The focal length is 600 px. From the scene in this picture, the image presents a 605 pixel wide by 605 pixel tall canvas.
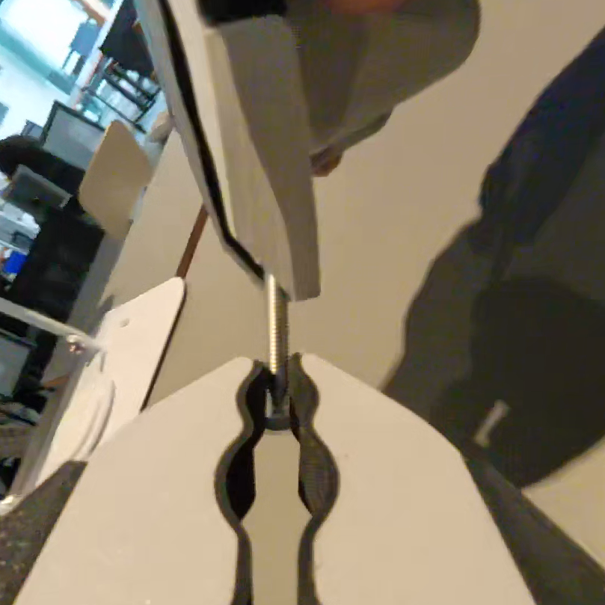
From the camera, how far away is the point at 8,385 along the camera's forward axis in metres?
2.188

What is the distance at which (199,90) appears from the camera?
12.9 cm

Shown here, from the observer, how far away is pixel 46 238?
2522mm

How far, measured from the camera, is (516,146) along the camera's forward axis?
9.31 inches

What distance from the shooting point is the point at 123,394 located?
1.297 ft

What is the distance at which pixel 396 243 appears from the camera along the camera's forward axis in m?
0.260

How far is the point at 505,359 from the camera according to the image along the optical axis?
0.609ft

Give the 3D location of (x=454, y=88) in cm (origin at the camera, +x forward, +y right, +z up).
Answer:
(29.2, 6.6, 8.9)

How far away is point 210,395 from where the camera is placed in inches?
4.37

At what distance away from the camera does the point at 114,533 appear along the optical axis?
0.077 m
